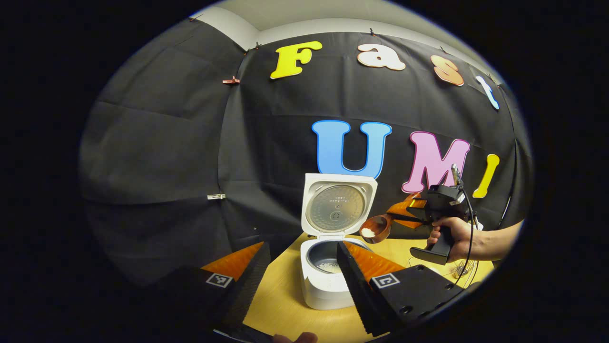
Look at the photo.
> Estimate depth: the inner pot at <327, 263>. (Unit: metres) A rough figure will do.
approximately 0.48 m
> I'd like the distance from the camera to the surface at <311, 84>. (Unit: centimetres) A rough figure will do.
approximately 60 cm
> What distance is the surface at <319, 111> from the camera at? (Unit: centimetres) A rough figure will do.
approximately 62 cm
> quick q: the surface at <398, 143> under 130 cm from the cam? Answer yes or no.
yes
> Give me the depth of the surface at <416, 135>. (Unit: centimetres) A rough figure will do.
approximately 49 cm
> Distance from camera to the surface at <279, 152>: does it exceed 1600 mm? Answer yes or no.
no
